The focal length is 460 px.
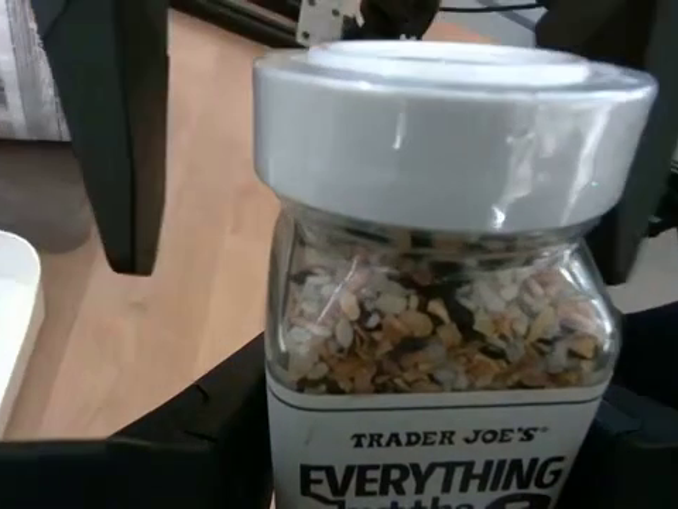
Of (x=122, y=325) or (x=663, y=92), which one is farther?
(x=122, y=325)

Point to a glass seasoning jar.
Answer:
(447,325)

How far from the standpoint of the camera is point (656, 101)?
74mm

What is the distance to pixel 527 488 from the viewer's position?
0.210ft

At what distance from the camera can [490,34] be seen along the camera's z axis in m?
0.678

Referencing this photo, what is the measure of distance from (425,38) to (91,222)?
1.548 feet

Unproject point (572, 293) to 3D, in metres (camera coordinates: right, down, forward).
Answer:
(0.029, 0.005, 0.056)

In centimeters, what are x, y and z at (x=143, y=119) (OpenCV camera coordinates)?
(-3.3, -2.2, 7.6)

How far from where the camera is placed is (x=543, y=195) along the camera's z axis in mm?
48

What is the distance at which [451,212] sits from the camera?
48mm

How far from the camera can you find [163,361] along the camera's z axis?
0.354 metres

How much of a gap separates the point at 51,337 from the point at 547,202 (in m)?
0.371

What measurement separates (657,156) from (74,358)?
0.367 metres

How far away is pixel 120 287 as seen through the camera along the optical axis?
360 mm

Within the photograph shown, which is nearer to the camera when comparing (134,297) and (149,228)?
(149,228)

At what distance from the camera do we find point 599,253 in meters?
0.080

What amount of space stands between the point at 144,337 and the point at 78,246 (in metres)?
0.089

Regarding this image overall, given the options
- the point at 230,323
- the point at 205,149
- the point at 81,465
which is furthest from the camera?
the point at 205,149
